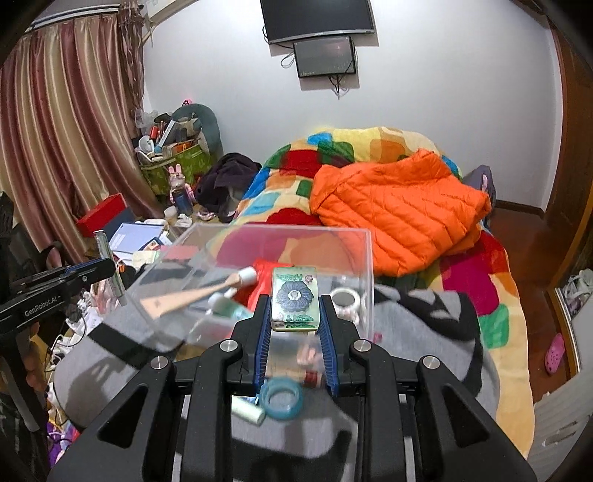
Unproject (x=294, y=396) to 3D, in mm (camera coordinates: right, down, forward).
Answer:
(3, 138, 178)

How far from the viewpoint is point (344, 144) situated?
791 millimetres

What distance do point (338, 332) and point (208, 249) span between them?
306 mm

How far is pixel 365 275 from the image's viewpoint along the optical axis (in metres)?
0.237

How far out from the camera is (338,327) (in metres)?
0.091

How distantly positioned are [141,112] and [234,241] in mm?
2112

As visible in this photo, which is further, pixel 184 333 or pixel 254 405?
pixel 184 333

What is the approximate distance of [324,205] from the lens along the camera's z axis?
0.575 meters

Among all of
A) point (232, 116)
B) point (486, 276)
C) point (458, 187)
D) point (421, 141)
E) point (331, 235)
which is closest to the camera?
point (331, 235)

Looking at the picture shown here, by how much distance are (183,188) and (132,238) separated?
0.409 m

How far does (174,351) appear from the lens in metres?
0.227

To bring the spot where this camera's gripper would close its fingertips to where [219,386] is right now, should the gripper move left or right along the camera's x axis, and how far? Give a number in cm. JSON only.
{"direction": "left", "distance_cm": 2.3}

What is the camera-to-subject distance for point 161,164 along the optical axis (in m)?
1.519

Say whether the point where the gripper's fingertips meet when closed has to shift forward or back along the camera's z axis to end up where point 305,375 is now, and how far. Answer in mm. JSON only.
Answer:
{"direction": "forward", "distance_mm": 55}

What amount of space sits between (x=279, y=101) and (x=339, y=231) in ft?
5.213

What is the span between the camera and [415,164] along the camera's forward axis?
517mm

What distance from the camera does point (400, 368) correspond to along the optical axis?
66 mm

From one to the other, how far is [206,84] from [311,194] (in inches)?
63.38

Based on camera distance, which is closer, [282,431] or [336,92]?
[282,431]

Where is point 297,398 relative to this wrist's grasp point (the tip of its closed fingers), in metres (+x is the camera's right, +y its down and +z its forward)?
(0.004, 0.094, 0.037)

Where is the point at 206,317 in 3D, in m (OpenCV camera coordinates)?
(-0.072, 0.061, 0.180)

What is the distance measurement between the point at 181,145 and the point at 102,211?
930mm

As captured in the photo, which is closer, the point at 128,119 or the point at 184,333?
the point at 184,333

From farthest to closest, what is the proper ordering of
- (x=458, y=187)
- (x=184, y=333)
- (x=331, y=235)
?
(x=458, y=187) > (x=331, y=235) > (x=184, y=333)

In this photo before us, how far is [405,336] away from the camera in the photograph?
209mm

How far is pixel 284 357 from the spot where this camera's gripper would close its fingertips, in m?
0.085

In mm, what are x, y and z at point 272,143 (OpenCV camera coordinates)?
(-149, -816, 1687)
